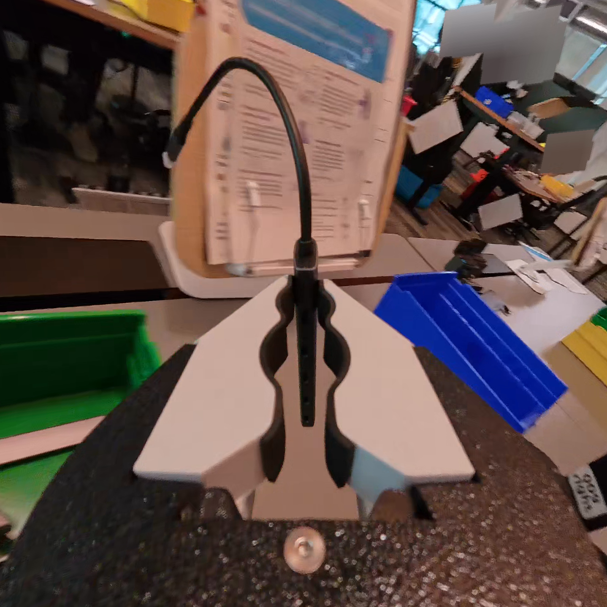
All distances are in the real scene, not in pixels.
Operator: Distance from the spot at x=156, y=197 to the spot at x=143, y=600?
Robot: 1.940 meters.
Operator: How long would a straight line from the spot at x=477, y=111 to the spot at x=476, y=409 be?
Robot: 3.710 meters.
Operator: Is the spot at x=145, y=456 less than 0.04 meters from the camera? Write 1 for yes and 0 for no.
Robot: 0
